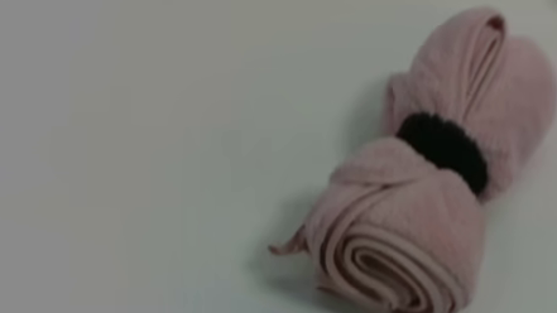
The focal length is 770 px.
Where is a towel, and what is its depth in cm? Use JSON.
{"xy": [418, 179], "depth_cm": 41.5}
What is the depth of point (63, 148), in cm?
52.2
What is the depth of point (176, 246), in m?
0.47
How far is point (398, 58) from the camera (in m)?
0.57
